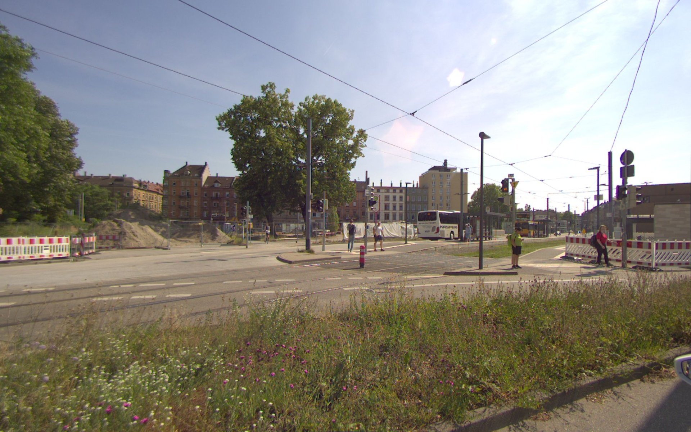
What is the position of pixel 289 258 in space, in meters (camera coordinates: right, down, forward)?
(-2.45, 1.61, 14.88)

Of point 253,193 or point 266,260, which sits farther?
point 253,193

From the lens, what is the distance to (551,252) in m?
18.7

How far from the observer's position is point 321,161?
5189 centimetres

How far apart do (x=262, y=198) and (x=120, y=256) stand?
31.5 m

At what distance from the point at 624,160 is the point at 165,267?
59.6 feet

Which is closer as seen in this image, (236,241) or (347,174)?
(236,241)

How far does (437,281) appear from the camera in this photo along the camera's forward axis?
932 cm

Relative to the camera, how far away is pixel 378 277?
1039 cm

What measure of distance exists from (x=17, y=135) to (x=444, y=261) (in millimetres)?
31813

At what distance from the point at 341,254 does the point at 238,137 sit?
37.8m

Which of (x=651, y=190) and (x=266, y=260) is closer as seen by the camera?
(x=266, y=260)

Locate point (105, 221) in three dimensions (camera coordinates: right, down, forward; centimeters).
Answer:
(-2032, 20, 2973)

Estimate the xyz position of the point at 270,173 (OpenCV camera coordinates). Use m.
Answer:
(-10.70, -5.89, 48.53)

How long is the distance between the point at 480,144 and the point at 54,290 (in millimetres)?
12773

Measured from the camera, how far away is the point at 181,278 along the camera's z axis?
9.60 m

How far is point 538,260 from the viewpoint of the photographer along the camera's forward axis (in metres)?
15.2

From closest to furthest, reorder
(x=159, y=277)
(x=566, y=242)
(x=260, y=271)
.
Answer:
(x=159, y=277) < (x=260, y=271) < (x=566, y=242)

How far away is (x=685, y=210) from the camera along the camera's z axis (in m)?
20.2

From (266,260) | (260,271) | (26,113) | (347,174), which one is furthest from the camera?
(347,174)

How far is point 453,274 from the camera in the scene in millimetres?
10973

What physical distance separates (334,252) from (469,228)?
17.9 meters

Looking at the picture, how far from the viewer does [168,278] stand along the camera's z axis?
9776 millimetres
